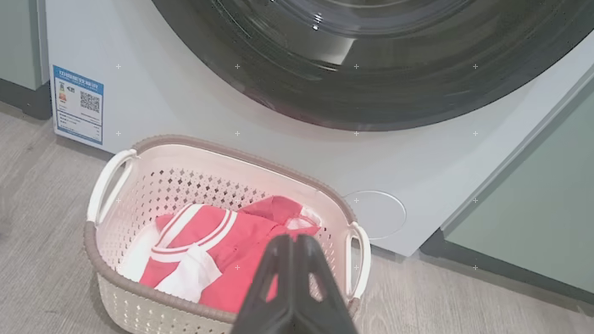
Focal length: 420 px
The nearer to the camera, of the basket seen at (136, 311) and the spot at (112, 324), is the basket seen at (136, 311).
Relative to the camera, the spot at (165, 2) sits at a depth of 48cm.
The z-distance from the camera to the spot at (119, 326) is 51cm.
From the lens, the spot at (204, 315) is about 40cm away.
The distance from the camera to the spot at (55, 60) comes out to 58cm.
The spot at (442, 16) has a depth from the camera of 48cm.
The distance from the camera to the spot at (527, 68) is 45cm.
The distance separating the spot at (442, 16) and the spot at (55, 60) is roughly 50cm.
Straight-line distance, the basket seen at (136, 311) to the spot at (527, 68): 49cm.
